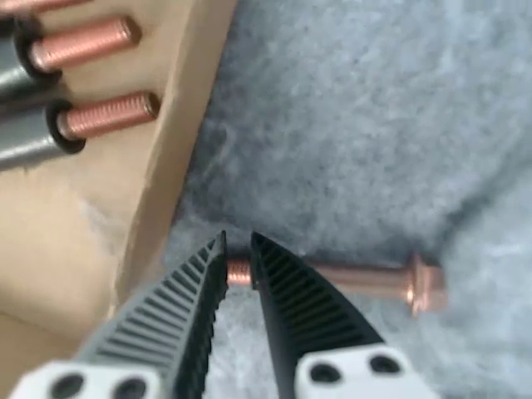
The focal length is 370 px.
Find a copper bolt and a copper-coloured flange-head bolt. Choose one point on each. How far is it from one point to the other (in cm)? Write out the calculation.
Copper bolt: at (93, 41), depth ≈ 12.3 cm
Copper-coloured flange-head bolt: at (418, 283), depth ≈ 12.2 cm
Offset across the image ≈ 13.2 cm
Depth offset = 12.3 - 12.2 = 0.1 cm
Distance = sqrt(offset across the image^2 + depth offset^2) = sqrt(13.2^2 + 0.1^2) = 13.2 cm
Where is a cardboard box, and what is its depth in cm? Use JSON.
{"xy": [86, 216], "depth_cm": 15.6}
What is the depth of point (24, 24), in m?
0.129
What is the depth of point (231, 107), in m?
0.125
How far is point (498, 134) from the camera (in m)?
0.112
